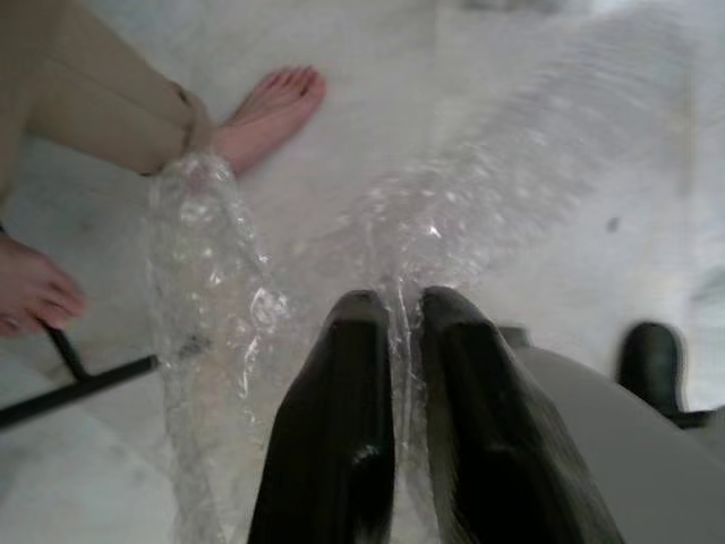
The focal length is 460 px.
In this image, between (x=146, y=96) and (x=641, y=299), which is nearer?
(x=146, y=96)

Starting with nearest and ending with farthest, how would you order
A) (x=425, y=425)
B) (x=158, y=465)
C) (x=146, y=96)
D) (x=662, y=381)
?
1. (x=425, y=425)
2. (x=146, y=96)
3. (x=662, y=381)
4. (x=158, y=465)

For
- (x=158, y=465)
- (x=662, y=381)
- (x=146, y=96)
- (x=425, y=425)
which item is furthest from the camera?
(x=158, y=465)

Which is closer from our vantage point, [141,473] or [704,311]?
[704,311]

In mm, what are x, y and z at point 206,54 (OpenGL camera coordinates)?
(-248, 338, -710)

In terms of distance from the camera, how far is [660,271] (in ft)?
1.903

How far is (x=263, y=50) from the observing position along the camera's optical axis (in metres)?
0.692

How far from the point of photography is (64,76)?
1.154 ft

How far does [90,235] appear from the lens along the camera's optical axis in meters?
0.841

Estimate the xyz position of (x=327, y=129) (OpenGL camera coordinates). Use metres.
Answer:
(-0.055, 0.205, -0.659)

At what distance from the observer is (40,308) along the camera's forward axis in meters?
0.467

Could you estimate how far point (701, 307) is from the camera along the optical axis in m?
0.574

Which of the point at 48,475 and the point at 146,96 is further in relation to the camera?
the point at 48,475

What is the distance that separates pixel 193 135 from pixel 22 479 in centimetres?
74.0

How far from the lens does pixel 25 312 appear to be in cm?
46.0

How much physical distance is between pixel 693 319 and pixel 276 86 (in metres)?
0.636

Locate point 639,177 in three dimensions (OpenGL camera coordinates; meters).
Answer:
(0.349, 0.121, -0.583)

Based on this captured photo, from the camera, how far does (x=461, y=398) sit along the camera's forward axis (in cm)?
6.5

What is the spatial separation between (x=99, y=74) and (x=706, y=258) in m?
0.697

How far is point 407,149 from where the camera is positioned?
2.069ft

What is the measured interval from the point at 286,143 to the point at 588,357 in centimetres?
50.6

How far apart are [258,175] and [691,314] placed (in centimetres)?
60.5

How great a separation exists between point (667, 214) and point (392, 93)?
15.66 inches
